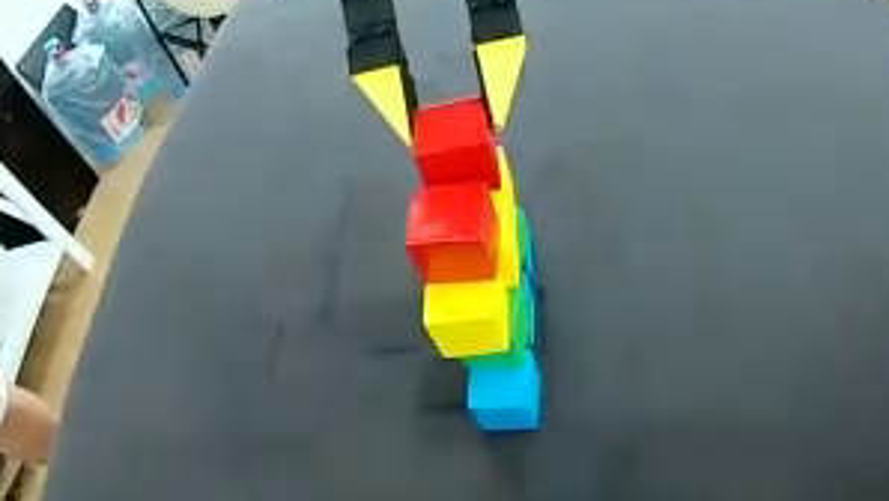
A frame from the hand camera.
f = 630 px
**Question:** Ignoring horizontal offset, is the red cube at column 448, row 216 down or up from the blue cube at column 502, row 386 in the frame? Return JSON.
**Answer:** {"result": "up"}

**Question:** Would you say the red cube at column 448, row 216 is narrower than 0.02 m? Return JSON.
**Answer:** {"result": false}

